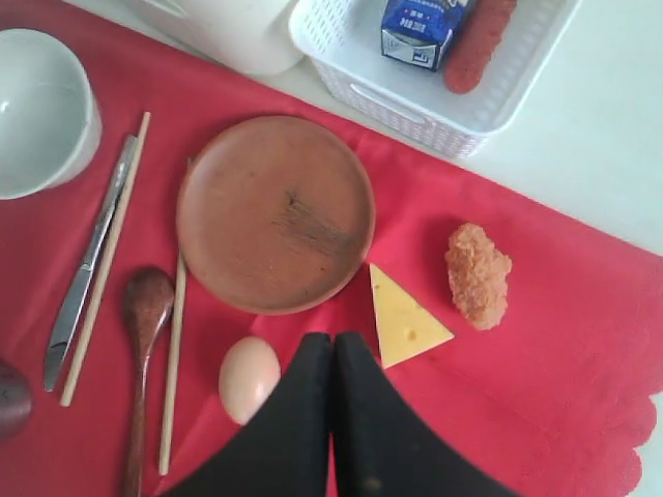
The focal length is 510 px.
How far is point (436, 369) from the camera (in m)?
0.357
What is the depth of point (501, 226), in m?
0.358
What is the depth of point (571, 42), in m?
0.377
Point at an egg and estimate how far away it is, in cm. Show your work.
Location: (250, 378)
Opposite edges: (223, 405), (270, 346)
Size in the image = sqrt((270 - 223)^2 + (405 - 346)^2) = 75 px
Real size: about 4.9 cm
Distance from the camera = focal length * real size / size in the image = 510 * 4.9 / 75 = 33.3 cm
